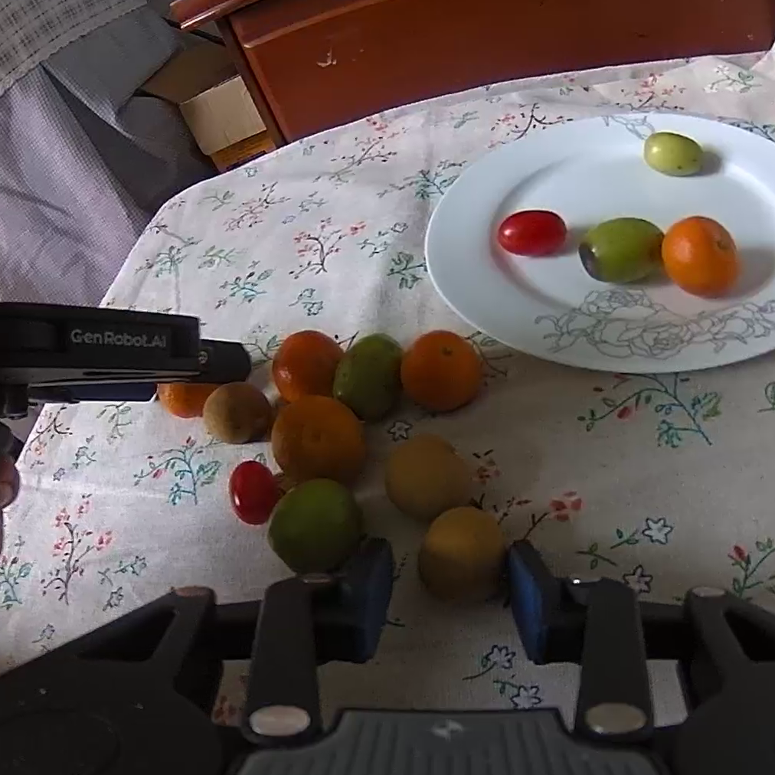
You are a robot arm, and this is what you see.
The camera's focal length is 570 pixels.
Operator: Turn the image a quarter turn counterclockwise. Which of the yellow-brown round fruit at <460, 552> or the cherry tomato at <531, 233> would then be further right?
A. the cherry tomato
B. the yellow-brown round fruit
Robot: B.
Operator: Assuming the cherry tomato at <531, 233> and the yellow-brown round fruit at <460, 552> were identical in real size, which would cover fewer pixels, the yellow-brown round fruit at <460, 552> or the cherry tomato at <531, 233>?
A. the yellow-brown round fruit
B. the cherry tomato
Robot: B.
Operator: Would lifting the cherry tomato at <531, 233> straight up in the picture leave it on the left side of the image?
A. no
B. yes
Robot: A.
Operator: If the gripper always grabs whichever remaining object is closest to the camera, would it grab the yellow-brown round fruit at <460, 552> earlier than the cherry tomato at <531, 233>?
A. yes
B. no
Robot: A.
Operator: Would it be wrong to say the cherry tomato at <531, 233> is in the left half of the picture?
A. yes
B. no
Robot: A.
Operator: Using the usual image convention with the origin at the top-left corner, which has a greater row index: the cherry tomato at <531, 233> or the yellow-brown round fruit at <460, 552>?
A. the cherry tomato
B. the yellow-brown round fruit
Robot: B.
